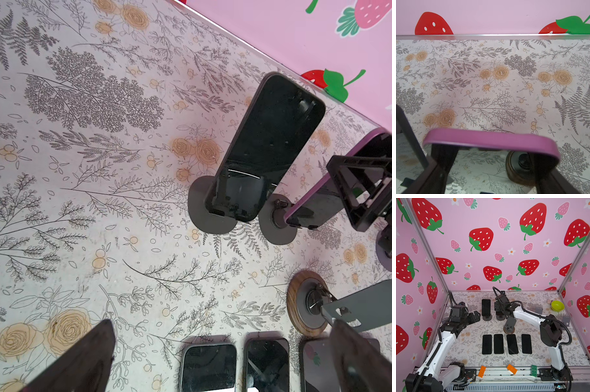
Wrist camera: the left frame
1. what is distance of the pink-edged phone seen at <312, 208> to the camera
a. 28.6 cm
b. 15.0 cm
a. 28.6 cm
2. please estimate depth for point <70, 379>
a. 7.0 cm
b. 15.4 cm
a. 7.0 cm
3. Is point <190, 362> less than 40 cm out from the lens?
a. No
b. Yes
b. Yes
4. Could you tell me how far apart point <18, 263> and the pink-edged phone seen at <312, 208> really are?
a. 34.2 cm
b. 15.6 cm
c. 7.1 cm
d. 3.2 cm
a. 34.2 cm
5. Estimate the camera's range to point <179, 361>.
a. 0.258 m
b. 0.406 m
a. 0.258 m
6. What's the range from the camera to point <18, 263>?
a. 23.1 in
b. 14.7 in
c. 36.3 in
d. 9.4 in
d. 9.4 in
